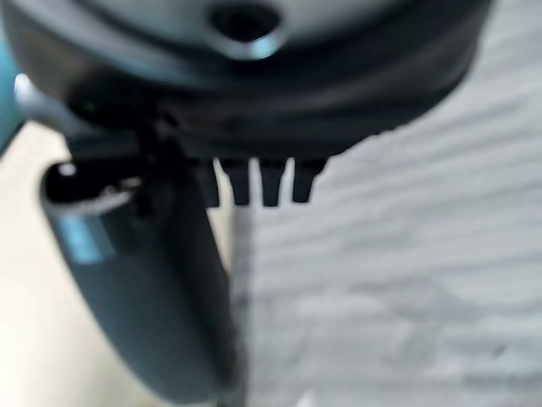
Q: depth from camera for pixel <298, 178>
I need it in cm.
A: ~11.8cm
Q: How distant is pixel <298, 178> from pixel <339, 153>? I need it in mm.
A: ~45mm
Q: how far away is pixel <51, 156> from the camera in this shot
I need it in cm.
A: ~36.6cm
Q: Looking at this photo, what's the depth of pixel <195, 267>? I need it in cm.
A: ~7.4cm
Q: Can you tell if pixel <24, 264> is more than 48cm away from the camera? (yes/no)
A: no
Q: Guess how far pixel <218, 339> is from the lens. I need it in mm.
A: ~87mm
